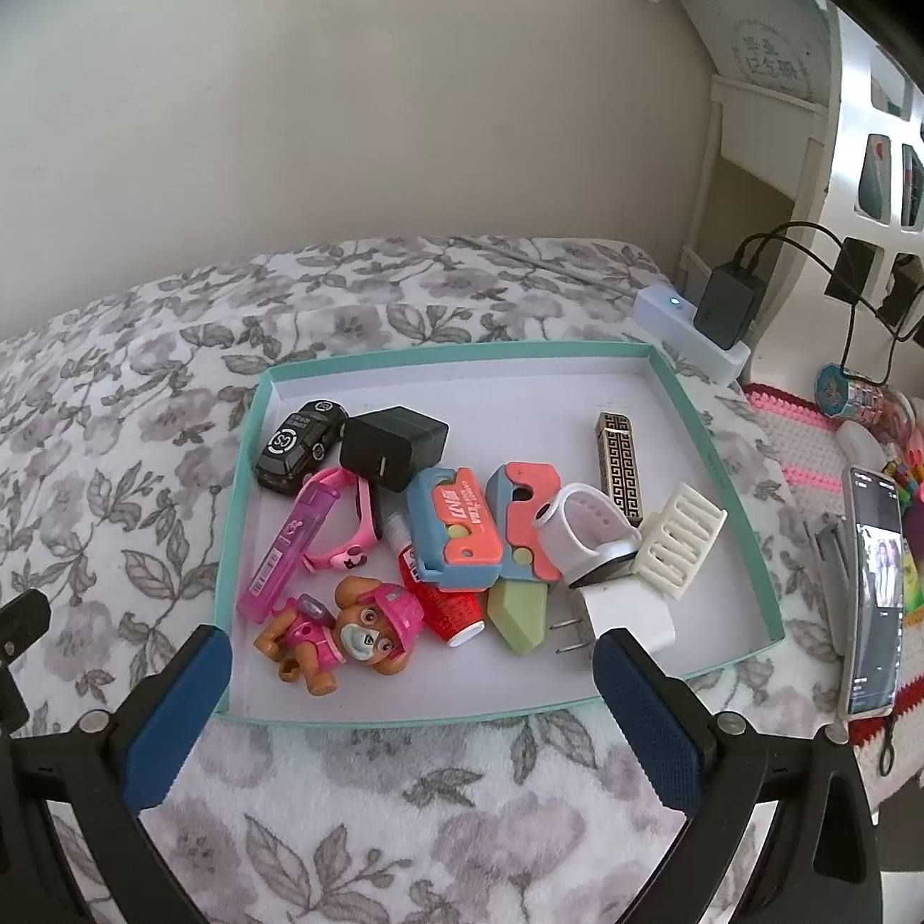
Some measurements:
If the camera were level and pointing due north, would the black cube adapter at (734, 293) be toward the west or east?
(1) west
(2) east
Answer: 2
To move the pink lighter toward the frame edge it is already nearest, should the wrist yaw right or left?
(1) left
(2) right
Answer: 2
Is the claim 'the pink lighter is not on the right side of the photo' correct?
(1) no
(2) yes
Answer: 2
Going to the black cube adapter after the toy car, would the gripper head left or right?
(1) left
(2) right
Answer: 2
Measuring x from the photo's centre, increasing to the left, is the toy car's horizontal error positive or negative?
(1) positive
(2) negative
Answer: 1
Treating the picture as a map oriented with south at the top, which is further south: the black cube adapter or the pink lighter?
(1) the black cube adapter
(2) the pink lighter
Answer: 1
